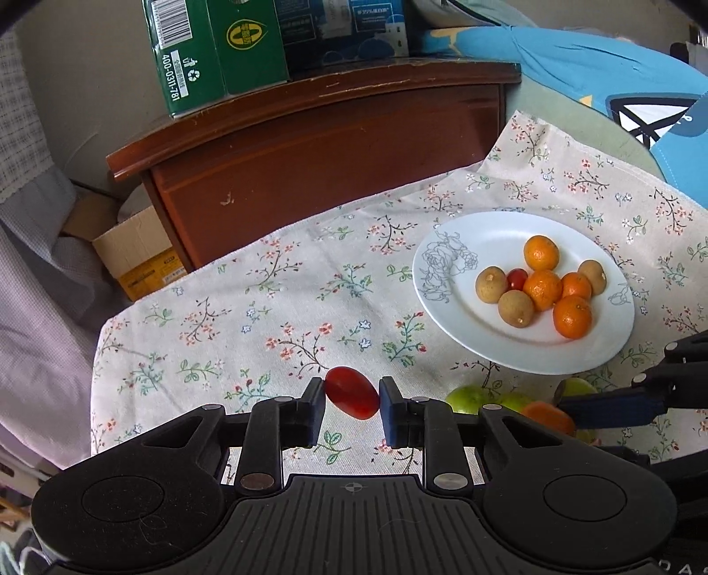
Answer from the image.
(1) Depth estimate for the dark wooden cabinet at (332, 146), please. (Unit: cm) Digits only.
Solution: 32
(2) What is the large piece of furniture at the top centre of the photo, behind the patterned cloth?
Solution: It is a reddish-brown wooden cabinet or chest with a curved front.
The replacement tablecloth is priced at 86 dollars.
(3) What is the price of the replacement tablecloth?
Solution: 86 dollars.
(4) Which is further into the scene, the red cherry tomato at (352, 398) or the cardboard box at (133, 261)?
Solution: cardboard box
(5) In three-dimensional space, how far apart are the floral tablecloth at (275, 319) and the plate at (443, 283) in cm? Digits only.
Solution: 14
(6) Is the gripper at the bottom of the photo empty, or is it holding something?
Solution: The gripper is holding a small, red, oval item between its fingertips.
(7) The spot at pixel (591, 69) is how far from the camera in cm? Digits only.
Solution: 22
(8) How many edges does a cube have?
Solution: A cube has twelve edges.
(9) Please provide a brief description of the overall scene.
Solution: The photo shows an indoor setting viewed from above a black robotic gripper, with a patterned cloth spread over a surface. Several round items rest on a dish to the right, and furniture, packages and fabrics are visible in the background.
